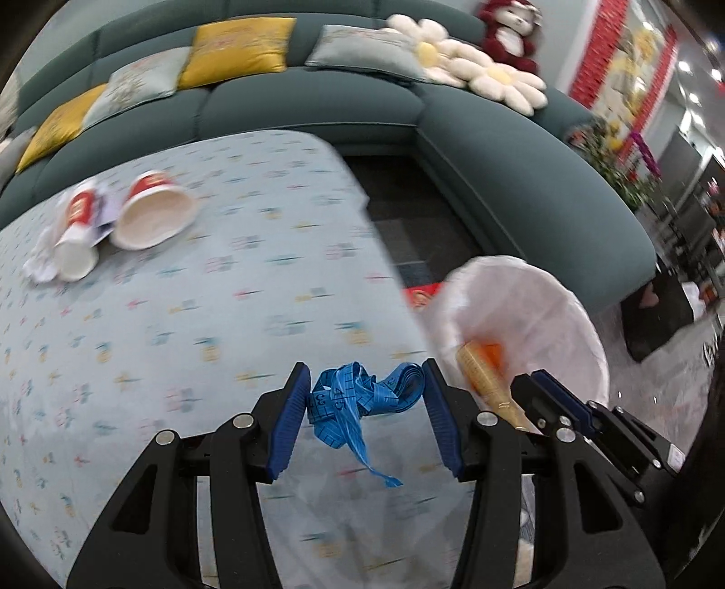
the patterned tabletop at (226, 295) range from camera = 185mm
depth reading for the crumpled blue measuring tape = 104mm
